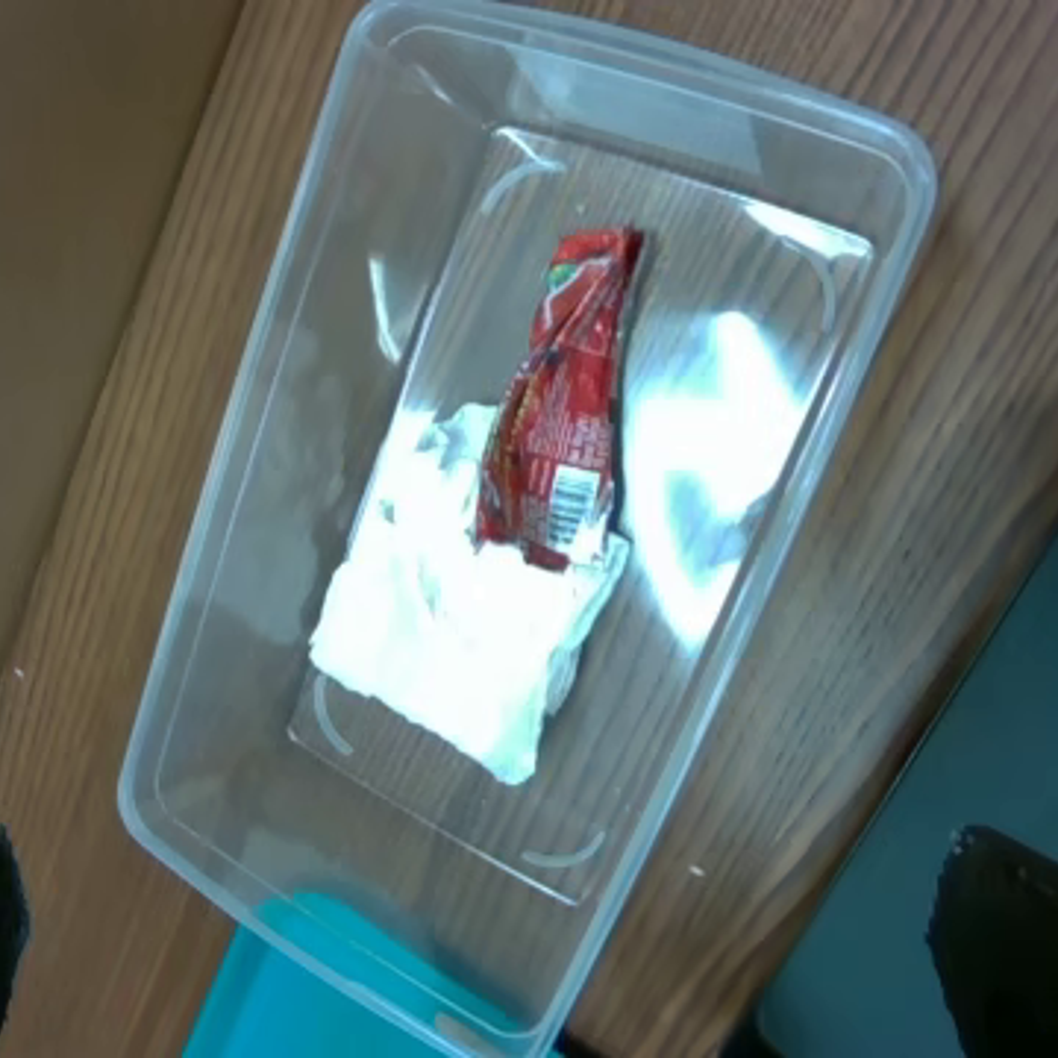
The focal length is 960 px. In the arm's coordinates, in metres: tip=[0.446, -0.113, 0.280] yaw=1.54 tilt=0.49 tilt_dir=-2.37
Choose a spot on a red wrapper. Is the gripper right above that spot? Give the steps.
Red wrapper: at (545, 504)
Where the gripper would land: (753, 552)
Gap right in the picture: about -0.073 m
Gap up in the picture: about 0.019 m
Picture right, in the arm's axes = (cos(yaw), sin(yaw)) = (cos(1.54), sin(1.54)) = (0.031, 1.000)
Picture up, in the arm's axes = (-sin(yaw), cos(yaw)) = (-1.000, 0.031)
Move = gap right * picture right + gap up * picture up = -0.073 * (0.031, 1.000) + 0.019 * (-1.000, 0.031) = (-0.021, -0.072) m
Target = tip + move = (0.446, -0.113) + (-0.021, -0.072) = (0.425, -0.185) m
Distance to move = sqrt((-0.021)^2 + (-0.072)^2) = 0.075 m
Lined up (within 0.02 m)? 0.075 >= 0.02, so no
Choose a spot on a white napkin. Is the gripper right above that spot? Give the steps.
White napkin: at (454, 630)
Where the gripper would land: (753, 552)
Gap right in the picture: about -0.115 m
Gap up in the picture: about -0.036 m
Picture right, in the arm's axes = (cos(yaw), sin(yaw)) = (cos(1.54), sin(1.54)) = (0.031, 1.000)
Picture up, in the arm's axes = (-sin(yaw), cos(yaw)) = (-1.000, 0.031)
Move = gap right * picture right + gap up * picture up = -0.115 * (0.031, 1.000) + (-0.036) * (-1.000, 0.031) = (0.032, -0.116) m
Target = tip + move = (0.446, -0.113) + (0.032, -0.116) = (0.478, -0.229) m
Distance to move = sqrt(0.032^2 + (-0.116)^2) = 0.120 m
Lined up (within 0.02 m)? 0.120 >= 0.02, so no
